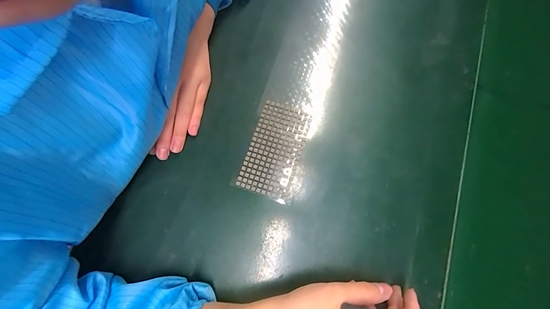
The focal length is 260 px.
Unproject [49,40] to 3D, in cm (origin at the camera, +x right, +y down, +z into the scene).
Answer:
(-10.6, -5.4, 12.3)

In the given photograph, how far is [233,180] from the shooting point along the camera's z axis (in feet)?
0.957

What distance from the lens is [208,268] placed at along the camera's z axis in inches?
10.70

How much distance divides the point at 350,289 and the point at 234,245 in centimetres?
12.2

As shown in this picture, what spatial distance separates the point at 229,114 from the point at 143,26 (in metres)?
0.139

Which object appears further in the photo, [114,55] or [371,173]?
[371,173]

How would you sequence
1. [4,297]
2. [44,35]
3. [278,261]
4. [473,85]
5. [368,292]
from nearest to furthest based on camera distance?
[44,35]
[4,297]
[368,292]
[278,261]
[473,85]

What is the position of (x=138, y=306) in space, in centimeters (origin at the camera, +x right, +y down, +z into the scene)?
(-11.8, 13.1, 22.6)

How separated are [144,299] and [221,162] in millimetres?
146

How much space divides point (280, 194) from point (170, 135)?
13.9 centimetres

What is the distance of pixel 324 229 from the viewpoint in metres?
0.276

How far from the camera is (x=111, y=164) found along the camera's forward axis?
0.231 metres

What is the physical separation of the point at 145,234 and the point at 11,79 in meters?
0.200

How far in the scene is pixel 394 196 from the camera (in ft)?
0.930

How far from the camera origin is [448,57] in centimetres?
32.8

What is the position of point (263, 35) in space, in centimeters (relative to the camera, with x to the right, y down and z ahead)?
(-1.4, -15.2, 33.5)

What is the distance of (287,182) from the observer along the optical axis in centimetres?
28.9

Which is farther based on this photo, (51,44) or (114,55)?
(114,55)

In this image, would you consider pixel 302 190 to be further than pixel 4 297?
Yes

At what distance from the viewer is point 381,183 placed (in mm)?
286

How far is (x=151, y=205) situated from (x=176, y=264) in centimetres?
6.9

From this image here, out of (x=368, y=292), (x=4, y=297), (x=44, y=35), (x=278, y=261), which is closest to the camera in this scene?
(x=44, y=35)

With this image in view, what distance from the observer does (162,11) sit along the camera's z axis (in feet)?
0.621
